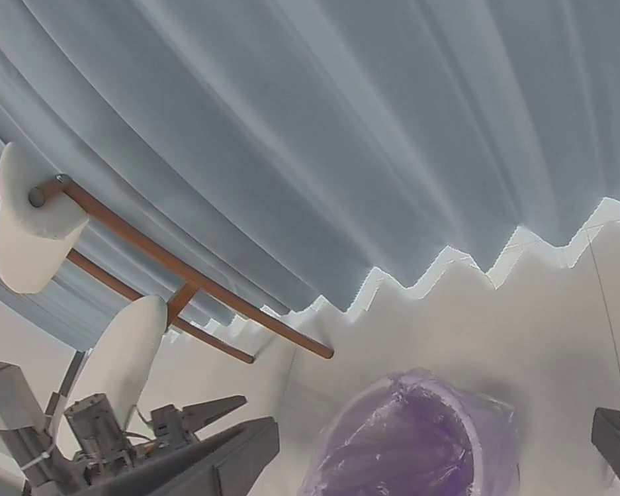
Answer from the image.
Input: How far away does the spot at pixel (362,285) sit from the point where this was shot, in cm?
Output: 91 cm, roughly.
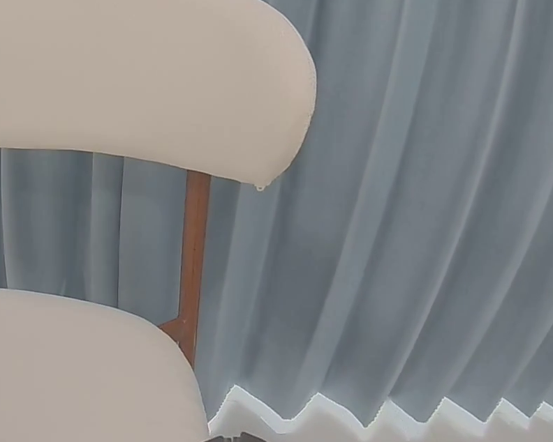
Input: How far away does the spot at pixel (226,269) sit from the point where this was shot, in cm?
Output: 59 cm, roughly.
